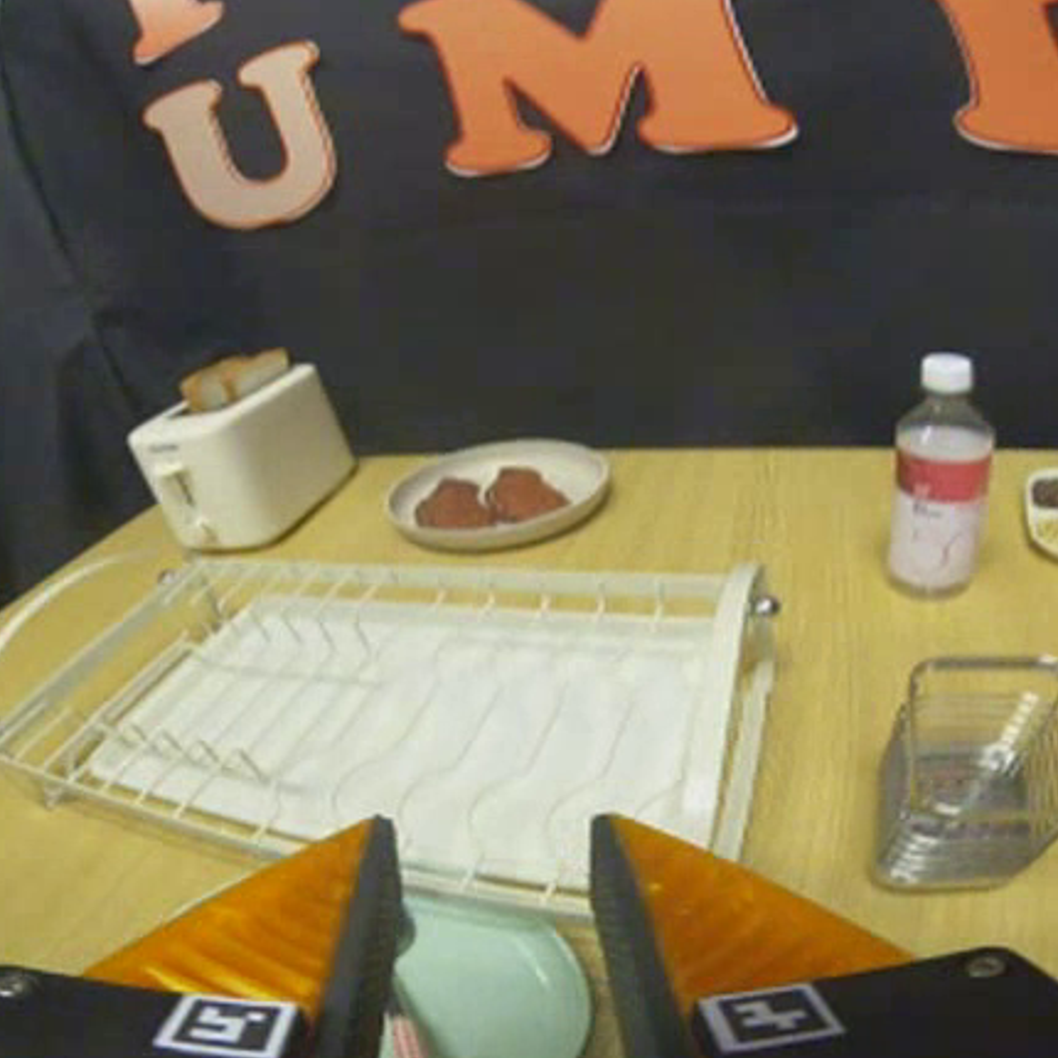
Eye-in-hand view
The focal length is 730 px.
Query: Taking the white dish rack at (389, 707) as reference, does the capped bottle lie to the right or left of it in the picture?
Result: Right
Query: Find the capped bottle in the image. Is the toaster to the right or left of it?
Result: Left
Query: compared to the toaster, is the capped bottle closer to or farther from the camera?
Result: Closer
